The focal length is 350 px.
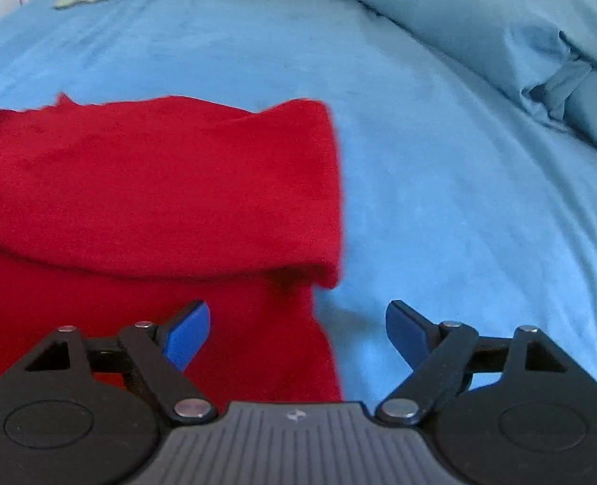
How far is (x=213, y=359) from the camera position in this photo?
0.444ft

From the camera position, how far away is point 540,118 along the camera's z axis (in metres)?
0.32

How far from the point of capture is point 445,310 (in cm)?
17.7

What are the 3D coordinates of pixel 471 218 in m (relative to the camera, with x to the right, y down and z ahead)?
(0.123, -0.016, 0.228)

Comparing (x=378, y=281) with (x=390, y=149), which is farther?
(x=390, y=149)

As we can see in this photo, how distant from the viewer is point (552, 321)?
17.0cm

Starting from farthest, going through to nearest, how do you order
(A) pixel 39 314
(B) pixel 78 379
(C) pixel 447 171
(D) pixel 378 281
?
(C) pixel 447 171
(D) pixel 378 281
(A) pixel 39 314
(B) pixel 78 379

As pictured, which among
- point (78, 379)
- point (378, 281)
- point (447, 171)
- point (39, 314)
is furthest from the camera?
point (447, 171)

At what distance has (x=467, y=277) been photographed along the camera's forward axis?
19.3cm

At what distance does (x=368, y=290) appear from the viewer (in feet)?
0.60

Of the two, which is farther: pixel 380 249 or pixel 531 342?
pixel 380 249

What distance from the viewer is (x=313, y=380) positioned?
131 millimetres

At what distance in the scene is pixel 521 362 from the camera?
0.222 ft

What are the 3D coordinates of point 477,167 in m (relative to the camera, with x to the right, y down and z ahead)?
(0.154, -0.064, 0.271)

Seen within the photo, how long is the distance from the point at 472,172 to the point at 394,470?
273mm

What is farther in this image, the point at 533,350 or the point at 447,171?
the point at 447,171

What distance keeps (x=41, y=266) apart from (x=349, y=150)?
23.3 centimetres

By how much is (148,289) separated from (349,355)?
0.10m

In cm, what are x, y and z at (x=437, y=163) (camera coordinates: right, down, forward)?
(11.5, -6.5, 27.0)

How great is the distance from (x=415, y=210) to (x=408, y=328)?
137 millimetres

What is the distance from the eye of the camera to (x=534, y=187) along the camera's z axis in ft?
0.85

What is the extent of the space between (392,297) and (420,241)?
5.0cm

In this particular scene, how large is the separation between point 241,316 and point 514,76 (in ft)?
1.24
